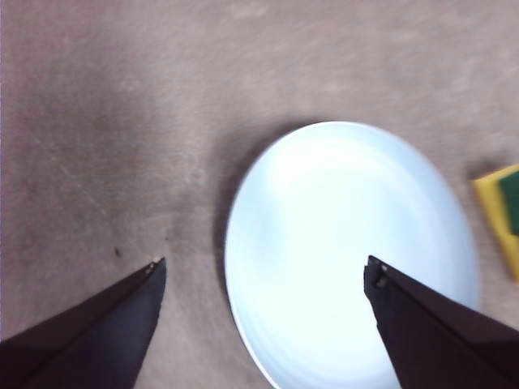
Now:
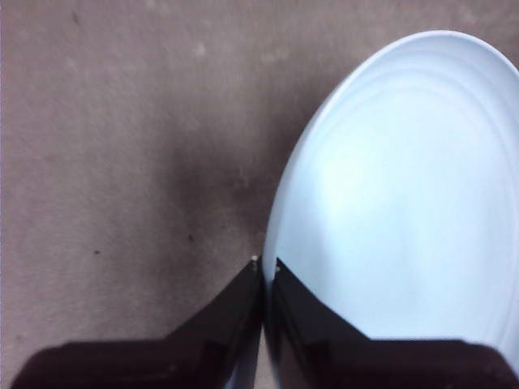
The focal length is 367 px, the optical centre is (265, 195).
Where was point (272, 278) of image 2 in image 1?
on the gripper
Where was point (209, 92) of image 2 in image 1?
[157, 43]
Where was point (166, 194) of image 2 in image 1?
[83, 184]
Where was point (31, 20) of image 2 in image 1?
out of view
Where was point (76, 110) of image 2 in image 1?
out of view
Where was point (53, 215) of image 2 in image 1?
out of view
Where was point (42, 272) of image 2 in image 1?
out of view
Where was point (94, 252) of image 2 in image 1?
out of view
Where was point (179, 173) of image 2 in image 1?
[105, 155]
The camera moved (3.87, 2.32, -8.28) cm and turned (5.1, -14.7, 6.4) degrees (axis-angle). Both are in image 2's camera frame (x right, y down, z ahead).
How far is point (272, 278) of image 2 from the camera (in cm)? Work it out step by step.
Match in image 1: it moves with the camera, so can't triangulate
Depth ~ 11.3 cm
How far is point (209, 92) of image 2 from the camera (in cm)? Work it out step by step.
Match in image 1: (157, 43)
Lens distortion: small
Without the rotation = (157, 43) rotated by (-5.1, 14.7, -6.4) degrees = (243, 93)
Shift in x = 243 - 209 = 34 px
Pixels from centre = 243 - 265 = -22 px
Depth = (focal length * move right - pixels from centre * move ahead) / shift = (367 * 3.87 - (-22) * (-8.28)) / 34 = (1420.29 - 182.16) / 34 = 1238.13 / 34 = 36.4 cm
